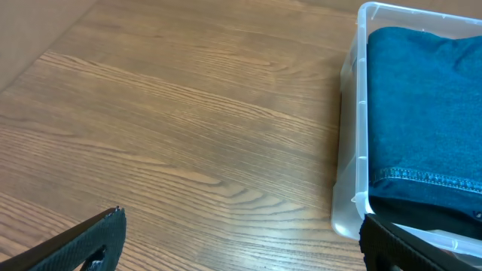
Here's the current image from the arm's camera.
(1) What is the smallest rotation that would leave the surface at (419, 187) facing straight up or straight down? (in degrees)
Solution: 80°.
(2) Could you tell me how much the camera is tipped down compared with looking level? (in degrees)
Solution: 59°.
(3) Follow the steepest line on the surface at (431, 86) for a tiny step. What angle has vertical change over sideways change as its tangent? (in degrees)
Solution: 5°.
